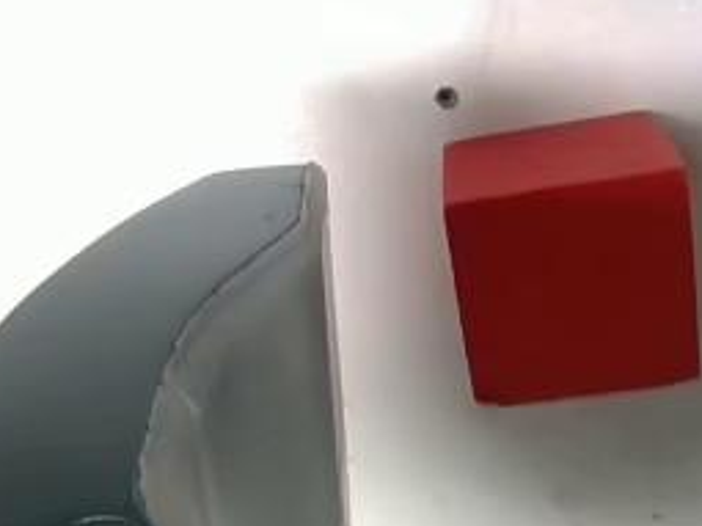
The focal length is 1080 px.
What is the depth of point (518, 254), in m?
0.183
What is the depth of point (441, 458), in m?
0.244
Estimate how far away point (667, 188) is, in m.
0.176
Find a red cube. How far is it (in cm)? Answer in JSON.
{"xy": [571, 235], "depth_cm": 18.1}
